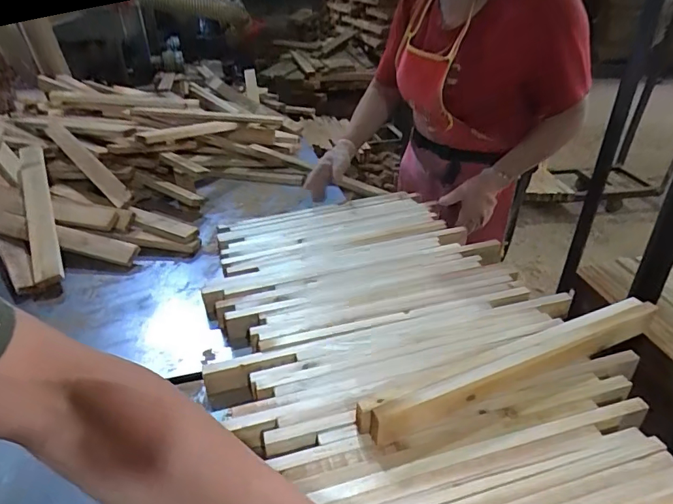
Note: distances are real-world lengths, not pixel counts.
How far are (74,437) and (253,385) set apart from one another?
0.40m

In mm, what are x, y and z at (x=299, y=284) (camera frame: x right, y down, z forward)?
(-70, 61, 867)

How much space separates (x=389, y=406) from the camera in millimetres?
569

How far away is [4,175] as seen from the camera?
1.20 m

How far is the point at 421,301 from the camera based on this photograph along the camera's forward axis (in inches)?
31.68

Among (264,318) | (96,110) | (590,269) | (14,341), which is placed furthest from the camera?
(96,110)

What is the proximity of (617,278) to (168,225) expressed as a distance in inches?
43.47

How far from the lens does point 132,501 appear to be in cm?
30.1

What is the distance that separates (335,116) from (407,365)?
197.8cm

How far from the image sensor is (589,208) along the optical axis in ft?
3.36

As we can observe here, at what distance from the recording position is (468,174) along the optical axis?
113.3cm

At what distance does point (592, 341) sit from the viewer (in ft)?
2.25

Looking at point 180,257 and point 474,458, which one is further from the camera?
point 180,257

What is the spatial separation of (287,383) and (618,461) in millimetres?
433

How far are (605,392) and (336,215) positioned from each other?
64.5 centimetres

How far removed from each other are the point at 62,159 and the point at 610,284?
1.49m

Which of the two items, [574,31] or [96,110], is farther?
[96,110]

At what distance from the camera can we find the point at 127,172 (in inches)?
50.18

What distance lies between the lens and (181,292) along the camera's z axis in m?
0.94

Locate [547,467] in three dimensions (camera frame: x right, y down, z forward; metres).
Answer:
(0.254, 0.258, 0.551)

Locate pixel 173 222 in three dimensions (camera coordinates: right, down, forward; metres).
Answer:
(-0.382, -0.070, 1.077)

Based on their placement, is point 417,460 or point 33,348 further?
point 417,460

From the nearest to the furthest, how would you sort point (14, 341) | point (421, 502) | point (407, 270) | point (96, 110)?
point (14, 341) < point (421, 502) < point (407, 270) < point (96, 110)
